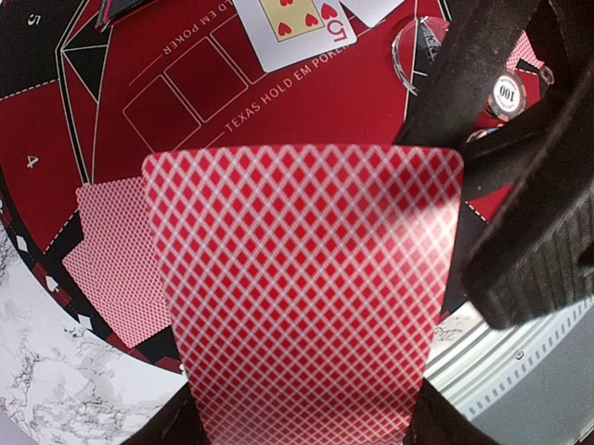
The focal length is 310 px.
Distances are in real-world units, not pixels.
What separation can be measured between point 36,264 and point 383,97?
0.950 feet

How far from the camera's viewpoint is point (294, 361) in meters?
0.069

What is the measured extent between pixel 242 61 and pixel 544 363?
0.423m

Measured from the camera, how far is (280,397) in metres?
0.073

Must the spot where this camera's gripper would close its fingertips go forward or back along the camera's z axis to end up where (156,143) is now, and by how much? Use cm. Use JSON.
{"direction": "forward", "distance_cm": 8.6}

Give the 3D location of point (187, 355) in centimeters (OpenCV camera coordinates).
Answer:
(-2.9, 3.1, 7.0)

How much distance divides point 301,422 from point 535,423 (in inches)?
18.15

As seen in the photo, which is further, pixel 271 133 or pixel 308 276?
pixel 271 133

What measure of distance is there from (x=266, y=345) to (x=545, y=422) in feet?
1.673

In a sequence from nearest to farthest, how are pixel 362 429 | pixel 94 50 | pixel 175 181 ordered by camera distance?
pixel 175 181 < pixel 362 429 < pixel 94 50

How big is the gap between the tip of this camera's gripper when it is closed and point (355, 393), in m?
0.026

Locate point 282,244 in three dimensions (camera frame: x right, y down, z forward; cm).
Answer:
(-0.4, 0.3, 6.0)

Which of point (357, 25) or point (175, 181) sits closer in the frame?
point (175, 181)

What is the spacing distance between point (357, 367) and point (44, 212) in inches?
9.47

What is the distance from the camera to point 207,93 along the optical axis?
0.572ft

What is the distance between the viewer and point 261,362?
2.73 inches

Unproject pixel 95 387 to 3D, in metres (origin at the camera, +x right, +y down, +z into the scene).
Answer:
(-0.195, 0.148, 0.224)

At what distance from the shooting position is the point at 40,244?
0.611 ft

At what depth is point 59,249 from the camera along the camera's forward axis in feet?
0.620

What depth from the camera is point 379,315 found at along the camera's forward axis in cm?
6.5

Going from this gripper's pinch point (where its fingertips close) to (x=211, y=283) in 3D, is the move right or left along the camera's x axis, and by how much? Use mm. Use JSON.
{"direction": "left", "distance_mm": 20}

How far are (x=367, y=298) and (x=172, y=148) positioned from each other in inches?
6.46

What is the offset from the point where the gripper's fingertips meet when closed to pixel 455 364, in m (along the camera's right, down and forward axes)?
(0.139, 0.072, 0.154)

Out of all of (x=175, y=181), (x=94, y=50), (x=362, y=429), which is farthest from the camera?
(x=94, y=50)

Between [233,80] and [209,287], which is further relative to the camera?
[233,80]

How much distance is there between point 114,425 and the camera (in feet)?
0.781

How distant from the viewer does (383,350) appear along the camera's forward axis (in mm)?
69
